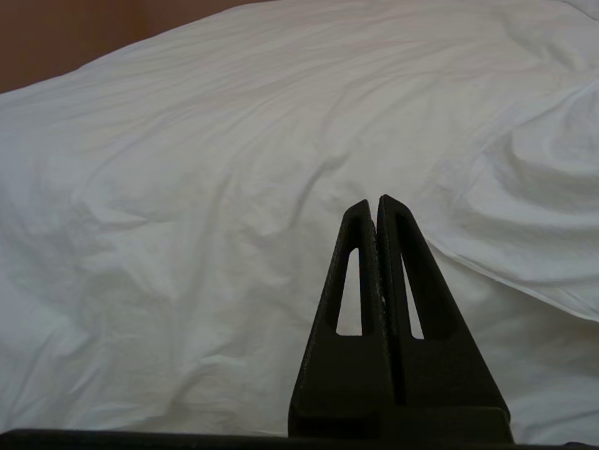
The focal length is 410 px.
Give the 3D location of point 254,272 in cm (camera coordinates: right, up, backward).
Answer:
(-4.7, -5.1, -44.1)

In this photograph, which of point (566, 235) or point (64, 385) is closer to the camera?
point (566, 235)

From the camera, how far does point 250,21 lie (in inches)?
49.15

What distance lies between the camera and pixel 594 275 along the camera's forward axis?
344mm

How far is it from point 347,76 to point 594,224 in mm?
406

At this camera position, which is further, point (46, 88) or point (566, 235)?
point (46, 88)

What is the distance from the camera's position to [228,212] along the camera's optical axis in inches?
17.89

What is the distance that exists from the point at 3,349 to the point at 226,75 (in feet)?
1.725

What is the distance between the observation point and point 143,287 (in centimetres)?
45.5

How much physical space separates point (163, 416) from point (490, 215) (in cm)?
43.8

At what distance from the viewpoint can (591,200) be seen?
0.338 meters

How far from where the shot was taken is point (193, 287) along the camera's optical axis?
1.474 ft

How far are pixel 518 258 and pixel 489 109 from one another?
0.184 metres

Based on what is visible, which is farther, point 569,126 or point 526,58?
point 526,58

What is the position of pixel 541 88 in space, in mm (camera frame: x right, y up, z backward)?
(262, 148, -411)

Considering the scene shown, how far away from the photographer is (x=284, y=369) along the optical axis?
47.2cm

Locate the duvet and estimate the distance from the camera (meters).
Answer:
(188, 188), 0.478 meters

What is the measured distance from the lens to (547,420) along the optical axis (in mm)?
424
